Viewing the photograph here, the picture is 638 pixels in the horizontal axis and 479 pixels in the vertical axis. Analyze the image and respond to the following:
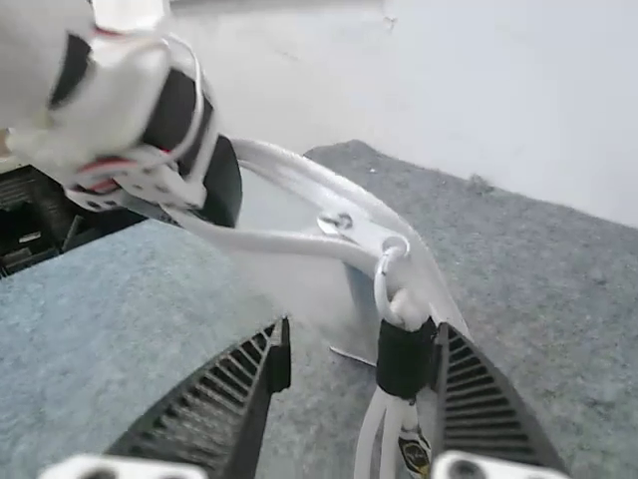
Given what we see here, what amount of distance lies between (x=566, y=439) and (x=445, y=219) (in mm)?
273

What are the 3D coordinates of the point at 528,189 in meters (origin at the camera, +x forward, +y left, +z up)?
(0.510, -0.226, 0.057)

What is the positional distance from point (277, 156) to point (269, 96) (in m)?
0.77

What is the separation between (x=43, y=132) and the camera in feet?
0.51

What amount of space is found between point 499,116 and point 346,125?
285 millimetres

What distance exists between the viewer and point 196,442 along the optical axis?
87mm

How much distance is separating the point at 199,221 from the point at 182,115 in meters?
0.04

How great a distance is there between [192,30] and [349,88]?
0.57m

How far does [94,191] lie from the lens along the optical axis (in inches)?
6.67

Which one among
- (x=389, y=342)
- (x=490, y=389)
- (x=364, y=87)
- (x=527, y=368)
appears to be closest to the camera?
(x=490, y=389)

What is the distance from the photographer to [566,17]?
0.41 metres

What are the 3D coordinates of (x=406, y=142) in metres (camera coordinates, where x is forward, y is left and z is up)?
(0.638, -0.110, 0.139)

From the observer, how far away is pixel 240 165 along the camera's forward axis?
191mm

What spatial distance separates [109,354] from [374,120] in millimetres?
476

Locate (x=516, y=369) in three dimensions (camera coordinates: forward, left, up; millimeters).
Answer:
(299, -125, -86)

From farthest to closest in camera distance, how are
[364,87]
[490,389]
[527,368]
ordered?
[364,87] > [527,368] > [490,389]

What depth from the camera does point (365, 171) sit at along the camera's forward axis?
0.62 meters

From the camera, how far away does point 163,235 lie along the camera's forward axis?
0.53 m

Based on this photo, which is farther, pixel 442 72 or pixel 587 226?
pixel 442 72

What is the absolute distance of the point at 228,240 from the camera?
17.6cm

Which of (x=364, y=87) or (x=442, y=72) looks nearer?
(x=442, y=72)

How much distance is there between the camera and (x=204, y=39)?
1019 millimetres

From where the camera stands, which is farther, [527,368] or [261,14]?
[261,14]
